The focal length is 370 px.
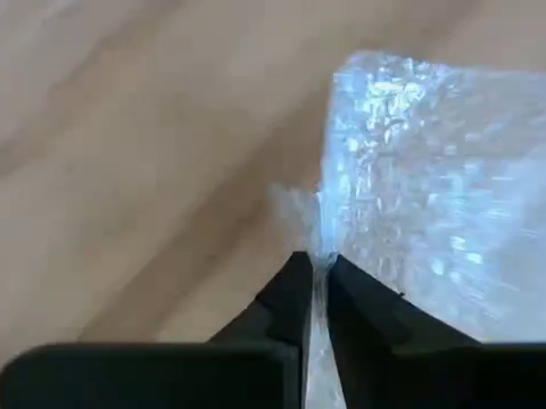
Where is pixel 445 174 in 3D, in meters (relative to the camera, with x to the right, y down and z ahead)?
(0.062, -0.011, 0.129)

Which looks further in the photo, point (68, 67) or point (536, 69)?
point (536, 69)

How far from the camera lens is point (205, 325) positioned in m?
0.131

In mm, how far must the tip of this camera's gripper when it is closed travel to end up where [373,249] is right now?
29

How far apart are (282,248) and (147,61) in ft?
0.243

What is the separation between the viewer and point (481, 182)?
0.429 ft

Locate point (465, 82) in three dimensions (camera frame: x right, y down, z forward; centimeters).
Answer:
(6.9, -4.4, 12.9)

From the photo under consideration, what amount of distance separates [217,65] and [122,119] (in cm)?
3.4

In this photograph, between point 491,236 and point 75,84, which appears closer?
point 75,84

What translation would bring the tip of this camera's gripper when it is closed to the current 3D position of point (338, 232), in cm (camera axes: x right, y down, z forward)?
(0.9, -1.1, 1.8)

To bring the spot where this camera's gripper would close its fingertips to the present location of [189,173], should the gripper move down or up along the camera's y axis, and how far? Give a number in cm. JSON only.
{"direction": "up", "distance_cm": 3.0}

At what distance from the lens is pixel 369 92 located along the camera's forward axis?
12.5cm

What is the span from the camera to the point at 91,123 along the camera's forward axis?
0.114 m

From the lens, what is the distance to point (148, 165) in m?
0.119

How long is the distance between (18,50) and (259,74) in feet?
0.230

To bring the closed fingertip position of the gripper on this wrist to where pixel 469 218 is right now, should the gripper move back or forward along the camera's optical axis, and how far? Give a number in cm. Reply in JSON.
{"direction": "forward", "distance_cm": 2.3}

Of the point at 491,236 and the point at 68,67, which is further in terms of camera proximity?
the point at 491,236

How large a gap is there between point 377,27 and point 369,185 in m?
0.053

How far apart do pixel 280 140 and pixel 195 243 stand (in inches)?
1.77

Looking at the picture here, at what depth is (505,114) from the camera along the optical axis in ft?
0.428

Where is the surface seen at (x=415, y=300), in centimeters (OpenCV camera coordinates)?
(5.2, 3.5, 13.2)

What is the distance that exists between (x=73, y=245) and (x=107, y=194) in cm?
2.0

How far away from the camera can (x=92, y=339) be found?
126 millimetres

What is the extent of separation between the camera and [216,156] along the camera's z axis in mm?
121

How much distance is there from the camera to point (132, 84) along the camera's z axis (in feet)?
0.375
